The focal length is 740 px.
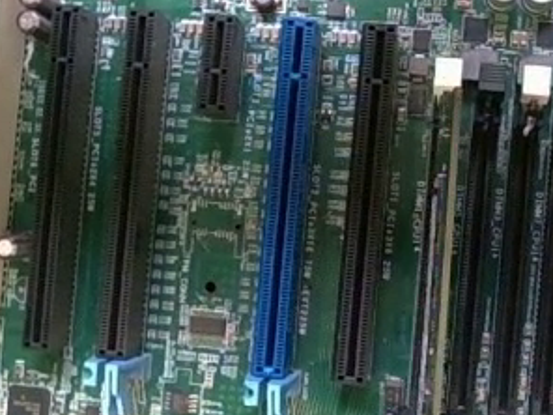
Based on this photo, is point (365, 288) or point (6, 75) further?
point (6, 75)

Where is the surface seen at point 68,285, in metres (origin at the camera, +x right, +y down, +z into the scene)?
(-0.054, 0.021, 0.201)

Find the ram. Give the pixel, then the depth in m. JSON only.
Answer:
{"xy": [436, 245], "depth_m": 0.184}

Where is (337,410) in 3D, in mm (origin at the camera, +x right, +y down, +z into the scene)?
(16, 53, 189)

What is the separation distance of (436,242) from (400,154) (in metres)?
0.03

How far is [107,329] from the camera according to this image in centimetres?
19.2

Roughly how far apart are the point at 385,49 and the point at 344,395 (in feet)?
0.29

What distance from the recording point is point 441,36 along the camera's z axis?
0.620ft

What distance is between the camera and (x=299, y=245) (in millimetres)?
192

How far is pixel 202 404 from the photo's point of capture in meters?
0.20

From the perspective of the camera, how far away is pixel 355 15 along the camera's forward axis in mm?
194

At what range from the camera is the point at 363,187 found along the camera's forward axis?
0.18 m

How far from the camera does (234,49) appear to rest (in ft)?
0.63

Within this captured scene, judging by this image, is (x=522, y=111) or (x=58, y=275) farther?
(x=58, y=275)

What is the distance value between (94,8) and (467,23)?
101 millimetres

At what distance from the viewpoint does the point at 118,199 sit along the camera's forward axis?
0.20 meters

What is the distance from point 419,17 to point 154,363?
0.12m
